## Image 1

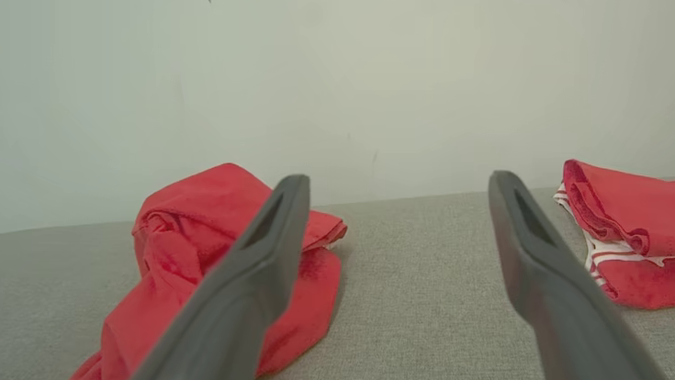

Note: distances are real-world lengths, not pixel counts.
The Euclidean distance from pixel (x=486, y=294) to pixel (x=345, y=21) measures 0.42 m.
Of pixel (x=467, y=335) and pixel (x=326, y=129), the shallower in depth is pixel (x=467, y=335).
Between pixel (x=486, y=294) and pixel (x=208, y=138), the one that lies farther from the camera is pixel (x=208, y=138).
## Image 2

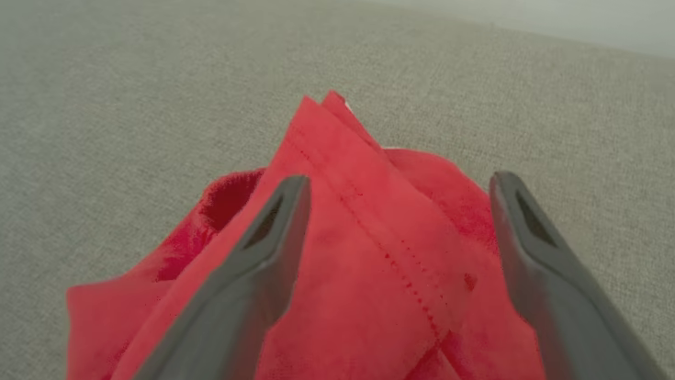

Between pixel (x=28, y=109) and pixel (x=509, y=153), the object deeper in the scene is pixel (x=28, y=109).
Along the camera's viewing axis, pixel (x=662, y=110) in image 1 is 0.52 m out.
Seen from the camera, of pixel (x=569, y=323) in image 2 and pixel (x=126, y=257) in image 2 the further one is pixel (x=126, y=257) in image 2.
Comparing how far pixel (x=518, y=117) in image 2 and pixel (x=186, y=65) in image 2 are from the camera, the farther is pixel (x=186, y=65) in image 2.
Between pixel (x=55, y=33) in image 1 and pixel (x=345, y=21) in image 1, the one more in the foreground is pixel (x=345, y=21) in image 1.
